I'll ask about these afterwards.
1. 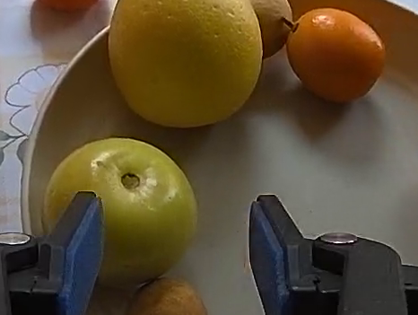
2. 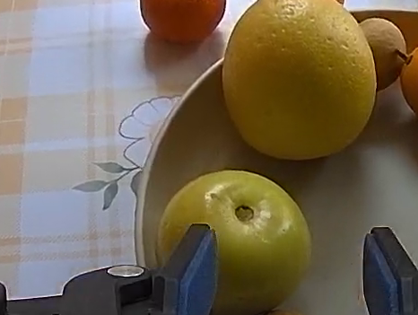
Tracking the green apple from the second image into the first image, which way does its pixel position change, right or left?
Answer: left
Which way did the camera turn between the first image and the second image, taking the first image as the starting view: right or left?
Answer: left
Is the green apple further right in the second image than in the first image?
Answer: yes
